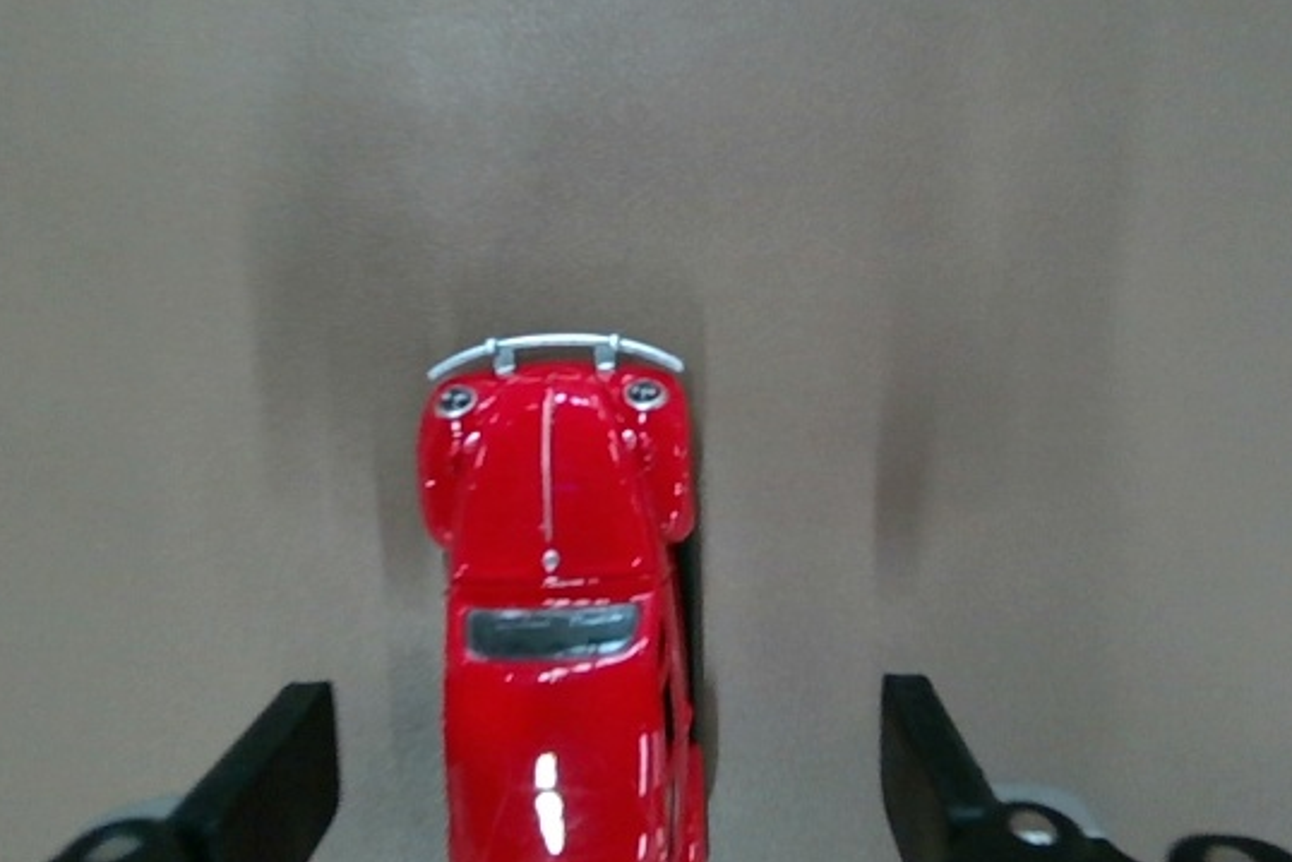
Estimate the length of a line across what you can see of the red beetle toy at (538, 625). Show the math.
Actual size ≈ 3.8 cm
Endpoints: (445, 629), (683, 621)
Size in pixels = √((683 − 445)² + (629 − 621)²) = 238 px
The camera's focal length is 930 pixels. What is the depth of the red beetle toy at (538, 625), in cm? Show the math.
Distance = focal length × actual size ÷ size in pixels = 930 × 3.8 ÷ 238 = 14.8 cm
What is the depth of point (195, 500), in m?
0.168
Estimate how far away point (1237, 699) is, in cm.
17.7
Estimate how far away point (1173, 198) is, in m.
0.164
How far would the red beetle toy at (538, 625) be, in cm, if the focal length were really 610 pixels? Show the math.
Distance = focal length × actual size ÷ size in pixels = 610 × 3.8 ÷ 238 = 9.7 cm
